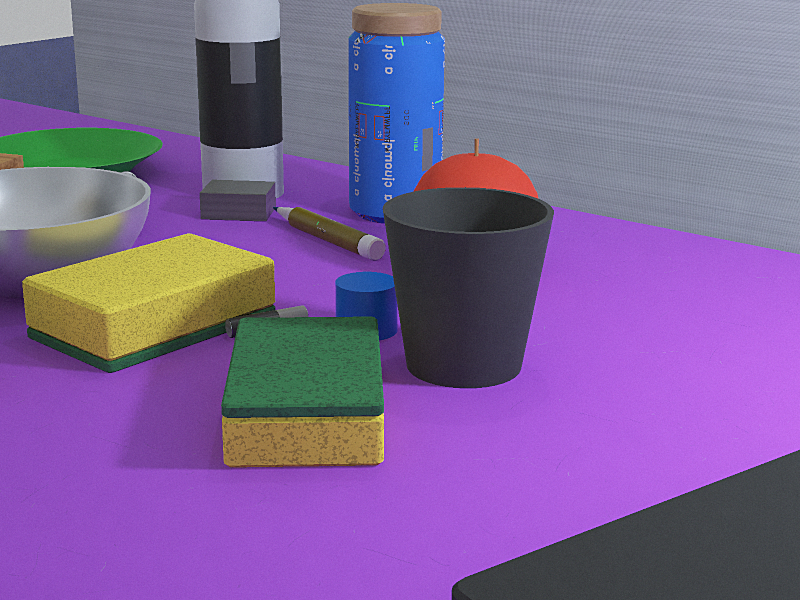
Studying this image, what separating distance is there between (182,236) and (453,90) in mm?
562

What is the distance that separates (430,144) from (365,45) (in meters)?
0.079

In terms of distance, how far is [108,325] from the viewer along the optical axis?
24.09 inches

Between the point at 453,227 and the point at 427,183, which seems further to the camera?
the point at 427,183

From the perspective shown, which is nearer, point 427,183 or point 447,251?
point 447,251

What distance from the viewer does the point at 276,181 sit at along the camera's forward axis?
0.924 meters

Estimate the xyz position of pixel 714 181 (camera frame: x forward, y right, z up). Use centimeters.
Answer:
(109.0, 27.1, 10.2)

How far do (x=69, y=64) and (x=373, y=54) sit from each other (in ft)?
16.014

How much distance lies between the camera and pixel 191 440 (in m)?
0.552

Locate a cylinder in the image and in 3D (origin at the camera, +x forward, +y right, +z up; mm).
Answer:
(368, 299), at (655, -16, 0)

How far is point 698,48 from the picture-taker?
1067 millimetres

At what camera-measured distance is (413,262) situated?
1.923 ft

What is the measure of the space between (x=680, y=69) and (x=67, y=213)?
551 mm

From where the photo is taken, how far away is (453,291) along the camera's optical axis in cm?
58.3

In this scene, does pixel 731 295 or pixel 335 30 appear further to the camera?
pixel 335 30

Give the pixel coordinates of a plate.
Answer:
[82, 148]

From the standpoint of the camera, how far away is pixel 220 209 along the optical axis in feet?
2.856

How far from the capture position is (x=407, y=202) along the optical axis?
0.630m

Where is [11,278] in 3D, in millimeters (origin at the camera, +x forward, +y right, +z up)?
(689, -211, 12)
